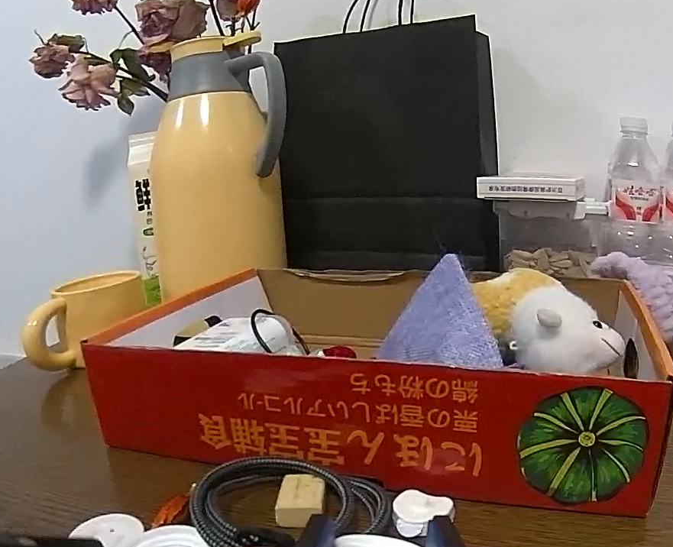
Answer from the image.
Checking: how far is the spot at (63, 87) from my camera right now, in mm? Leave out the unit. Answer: 615
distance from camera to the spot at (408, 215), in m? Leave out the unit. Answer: 0.61
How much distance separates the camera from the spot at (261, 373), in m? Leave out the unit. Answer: 0.27
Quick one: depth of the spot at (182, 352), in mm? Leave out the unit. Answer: 286
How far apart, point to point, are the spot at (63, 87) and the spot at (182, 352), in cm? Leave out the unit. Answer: 50
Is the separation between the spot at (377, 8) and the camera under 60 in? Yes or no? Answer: yes
